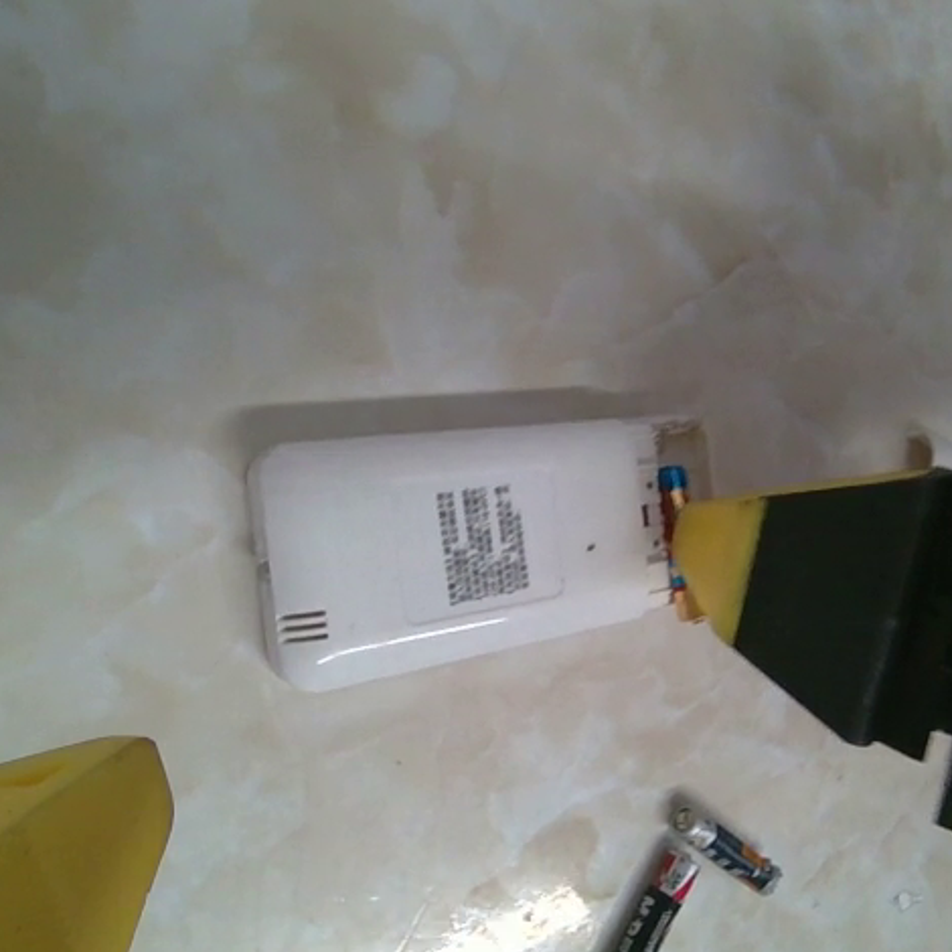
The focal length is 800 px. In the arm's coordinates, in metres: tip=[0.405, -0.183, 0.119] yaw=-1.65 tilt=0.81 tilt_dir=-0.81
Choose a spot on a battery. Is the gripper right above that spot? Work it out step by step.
Battery: at (718, 841)
Where the gripper would land: (325, 698)
Offset right in the picture ≈ 0.118 m
Offset up in the picture ≈ -0.050 m
Picture right, in the arm's axes = (cos(yaw), sin(yaw)) = (cos(-1.65), sin(-1.65)) = (-0.079, -0.997)
Picture up, in the arm's axes = (-sin(yaw), cos(yaw)) = (0.997, -0.079)
Move = offset right × picture right + offset up × picture up = 0.118 × (-0.079, -0.997) + (-0.050) × (0.997, -0.079) = (-0.059, -0.114) m
New position = tip + move = (0.405, -0.183) + (-0.059, -0.114) = (0.346, -0.297) m
Length of the move = √((-0.059)² + (-0.114)²) = 0.128 m
Lined up (within 0.02 m)? 0.128 ≥ 0.02, so no
